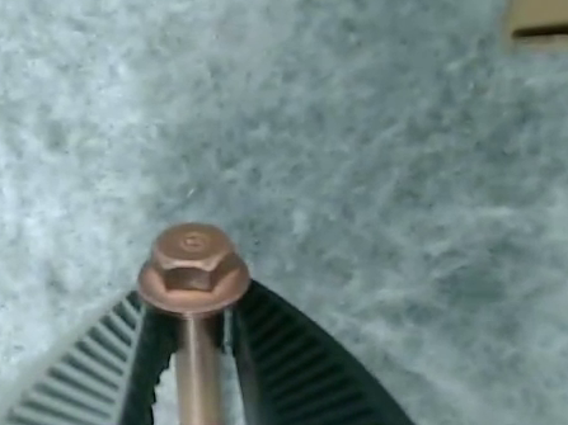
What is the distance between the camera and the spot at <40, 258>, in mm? 128 millimeters
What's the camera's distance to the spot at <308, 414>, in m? 0.088 meters
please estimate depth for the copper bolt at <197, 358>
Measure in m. 0.115 meters
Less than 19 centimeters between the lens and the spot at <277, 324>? yes
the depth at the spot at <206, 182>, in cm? 12.8 centimeters
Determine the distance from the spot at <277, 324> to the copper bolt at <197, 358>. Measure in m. 0.020 meters
